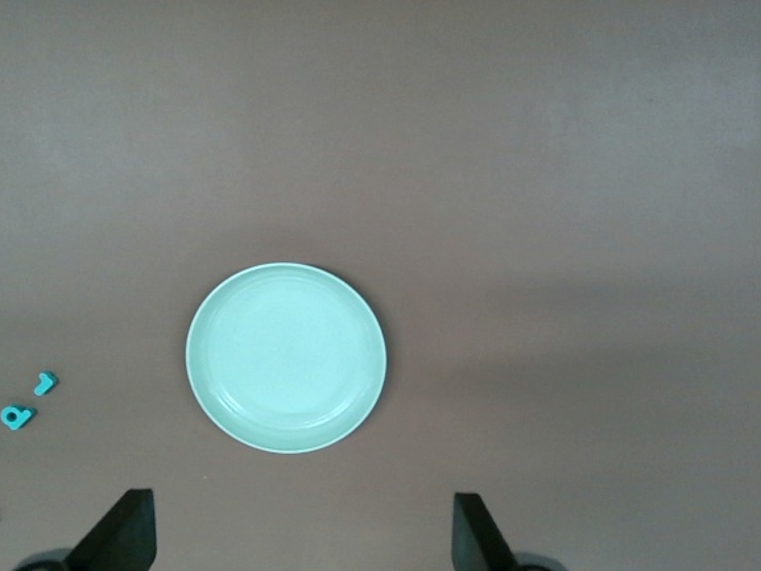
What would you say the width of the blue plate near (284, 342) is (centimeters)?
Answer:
19.8 centimeters
